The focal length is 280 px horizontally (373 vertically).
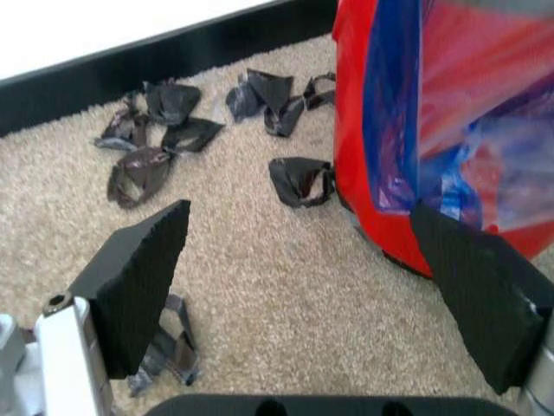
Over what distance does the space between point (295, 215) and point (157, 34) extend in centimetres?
24.9

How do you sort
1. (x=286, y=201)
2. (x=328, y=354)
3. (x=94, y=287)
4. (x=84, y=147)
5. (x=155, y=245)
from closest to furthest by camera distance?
(x=94, y=287) → (x=155, y=245) → (x=328, y=354) → (x=286, y=201) → (x=84, y=147)

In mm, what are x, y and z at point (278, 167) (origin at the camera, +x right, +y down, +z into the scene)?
(3, -32, 282)

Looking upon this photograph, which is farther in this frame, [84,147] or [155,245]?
[84,147]

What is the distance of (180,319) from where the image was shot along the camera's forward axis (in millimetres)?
213

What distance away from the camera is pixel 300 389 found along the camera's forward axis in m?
0.188

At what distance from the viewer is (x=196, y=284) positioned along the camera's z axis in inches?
9.03

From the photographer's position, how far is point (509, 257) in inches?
3.23

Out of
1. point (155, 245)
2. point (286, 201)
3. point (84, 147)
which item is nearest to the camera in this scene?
point (155, 245)

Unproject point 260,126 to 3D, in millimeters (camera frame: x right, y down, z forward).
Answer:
(-16, -72, 322)

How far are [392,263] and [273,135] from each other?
159 mm

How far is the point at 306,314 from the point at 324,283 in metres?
0.024

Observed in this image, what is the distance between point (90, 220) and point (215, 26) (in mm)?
228

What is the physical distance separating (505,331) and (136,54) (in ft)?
1.286

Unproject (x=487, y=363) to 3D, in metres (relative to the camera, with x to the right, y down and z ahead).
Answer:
(0.063, 0.034, 0.083)

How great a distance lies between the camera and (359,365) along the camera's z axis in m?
0.192

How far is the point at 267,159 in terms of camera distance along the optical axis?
0.295m

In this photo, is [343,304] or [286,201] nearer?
[343,304]

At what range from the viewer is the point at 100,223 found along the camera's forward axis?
0.267 m

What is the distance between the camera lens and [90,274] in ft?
0.258

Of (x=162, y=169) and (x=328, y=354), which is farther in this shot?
(x=162, y=169)

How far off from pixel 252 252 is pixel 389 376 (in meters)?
0.123

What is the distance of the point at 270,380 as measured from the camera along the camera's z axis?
0.190 meters
